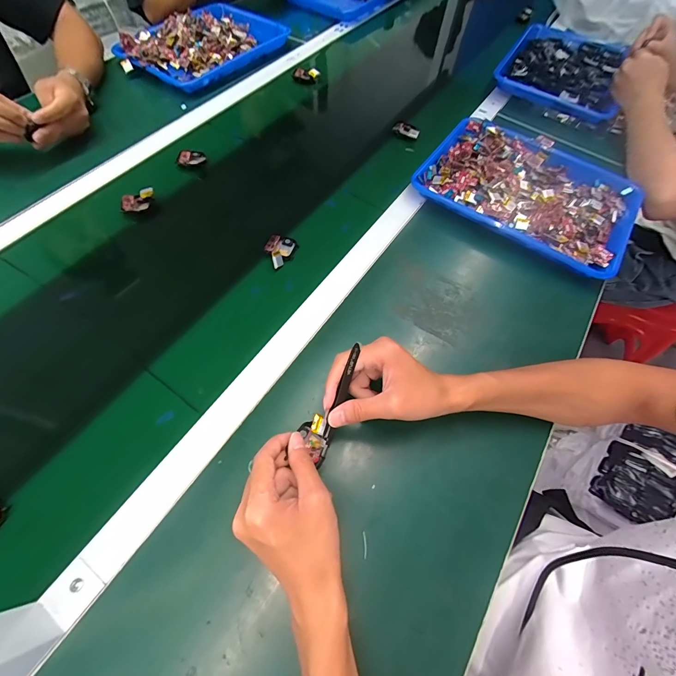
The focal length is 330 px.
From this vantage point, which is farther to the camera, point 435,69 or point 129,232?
point 435,69

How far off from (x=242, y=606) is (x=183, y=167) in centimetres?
61.9

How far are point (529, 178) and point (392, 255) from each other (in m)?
0.299

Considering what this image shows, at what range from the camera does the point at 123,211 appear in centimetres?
50.8

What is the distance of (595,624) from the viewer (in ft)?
0.961

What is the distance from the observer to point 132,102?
66.6cm

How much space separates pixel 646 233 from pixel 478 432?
68.8 cm

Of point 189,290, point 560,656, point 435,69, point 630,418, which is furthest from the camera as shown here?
point 435,69

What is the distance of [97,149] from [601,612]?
94.3cm

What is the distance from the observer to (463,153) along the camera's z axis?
56.6cm

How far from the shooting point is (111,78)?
686mm

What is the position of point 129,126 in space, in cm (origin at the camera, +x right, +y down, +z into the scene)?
(-40.1, -40.7, 63.9)

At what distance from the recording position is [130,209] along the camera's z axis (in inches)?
19.98

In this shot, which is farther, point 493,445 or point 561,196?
point 561,196

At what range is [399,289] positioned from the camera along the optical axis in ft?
1.528

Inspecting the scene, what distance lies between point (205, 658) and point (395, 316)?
15.43 inches

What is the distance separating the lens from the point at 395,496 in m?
0.347

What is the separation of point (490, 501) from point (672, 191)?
59.2cm

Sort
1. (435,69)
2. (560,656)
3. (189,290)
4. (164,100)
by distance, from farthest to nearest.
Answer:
(435,69), (164,100), (189,290), (560,656)

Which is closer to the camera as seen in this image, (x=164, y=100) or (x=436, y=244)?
(x=436, y=244)

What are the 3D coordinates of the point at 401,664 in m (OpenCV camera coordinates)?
(0.054, 0.281, 0.286)

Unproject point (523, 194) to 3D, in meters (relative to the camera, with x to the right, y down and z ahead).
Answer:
(0.312, -0.241, 0.557)

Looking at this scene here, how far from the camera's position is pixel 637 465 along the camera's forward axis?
2.219ft
